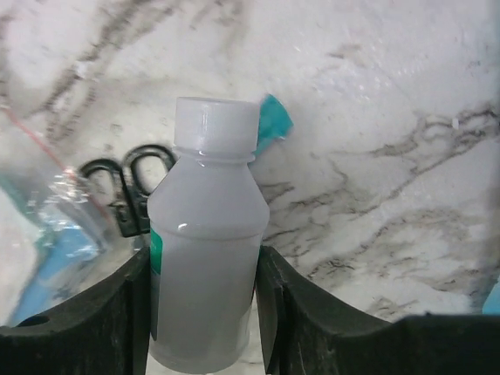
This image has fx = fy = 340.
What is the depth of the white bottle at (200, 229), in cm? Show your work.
True span ≈ 4.0 cm
Edges: (149, 219), (261, 241)
Span in pixels = √((261 − 149)² + (241 − 219)²) = 114 px
Depth = focal length × true span / span in pixels = 340 × 4.0 / 114 = 11.9 cm
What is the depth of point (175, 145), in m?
0.12
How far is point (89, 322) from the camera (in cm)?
7.1
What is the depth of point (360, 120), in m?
0.16
